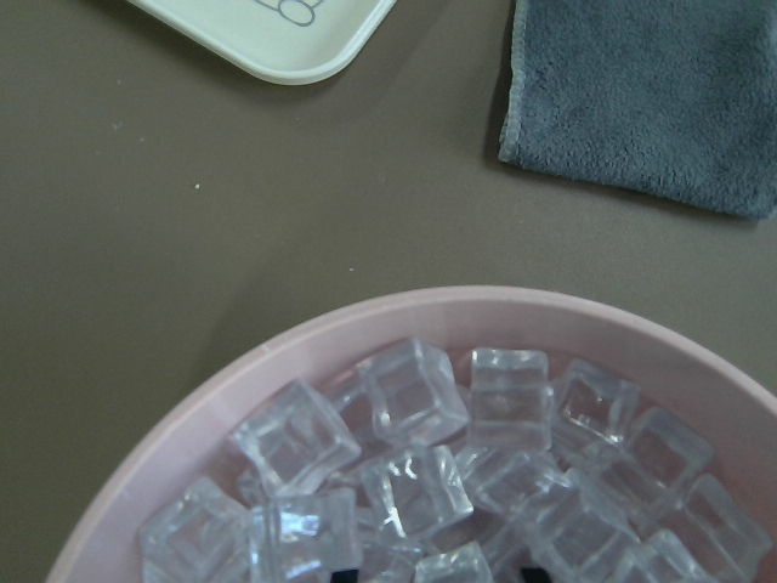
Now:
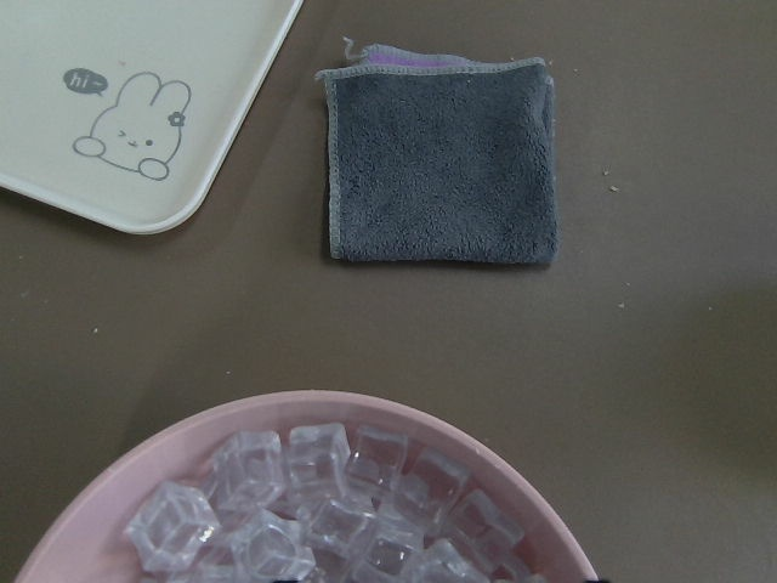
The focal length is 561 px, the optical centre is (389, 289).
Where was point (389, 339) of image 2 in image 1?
[551, 271]
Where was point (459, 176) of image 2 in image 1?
[669, 94]
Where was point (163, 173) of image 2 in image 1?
[307, 18]
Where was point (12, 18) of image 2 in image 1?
out of view
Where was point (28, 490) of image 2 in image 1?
[83, 359]
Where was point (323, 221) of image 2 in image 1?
[491, 116]
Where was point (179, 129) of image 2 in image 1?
out of view
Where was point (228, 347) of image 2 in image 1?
[355, 241]
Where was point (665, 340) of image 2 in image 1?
out of view
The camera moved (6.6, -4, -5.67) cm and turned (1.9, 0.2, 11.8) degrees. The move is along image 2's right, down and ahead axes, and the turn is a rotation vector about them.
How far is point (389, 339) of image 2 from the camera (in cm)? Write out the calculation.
Same point in image 1: (551, 271)
Lens distortion: small
With the camera's turn undone = (551, 271) rotated by (-1.9, -0.2, -11.8) degrees = (543, 257)
Parallax in x = 543 - 389 = 154 px
Pixels from centre = 543 - 389 = 154 px
Depth = (focal length * move right - pixels from centre * move ahead) / parallax = (561 * 6.6 - 154 * (-5.67)) / 154 = (3702.6 - (-873.18)) / 154 = 4575.78 / 154 = 29.7 cm
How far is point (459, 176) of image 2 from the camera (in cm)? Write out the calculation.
Same point in image 1: (669, 94)
Lens distortion: small
With the camera's turn undone = (669, 94) rotated by (-1.9, -0.2, -11.8) degrees = (620, 63)
Parallax in x = 620 - 459 = 161 px
Pixels from centre = 620 - 389 = 231 px
Depth = (focal length * move right - pixels from centre * move ahead) / parallax = (561 * 6.6 - 231 * (-5.67)) / 161 = (3702.6 - (-1309.77)) / 161 = 5012.37 / 161 = 31.1 cm
